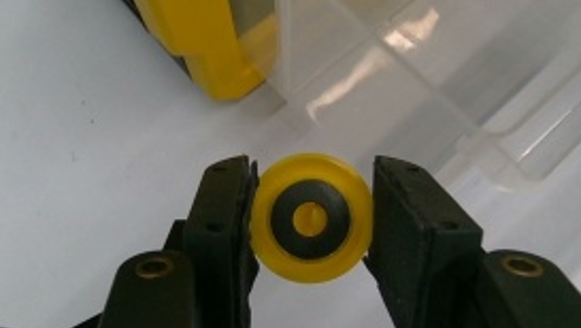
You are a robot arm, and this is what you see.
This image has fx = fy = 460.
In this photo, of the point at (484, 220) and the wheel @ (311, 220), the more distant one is the point at (484, 220).
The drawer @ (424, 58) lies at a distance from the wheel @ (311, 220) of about 15.4 centimetres.
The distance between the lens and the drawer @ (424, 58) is 22.2 centimetres.
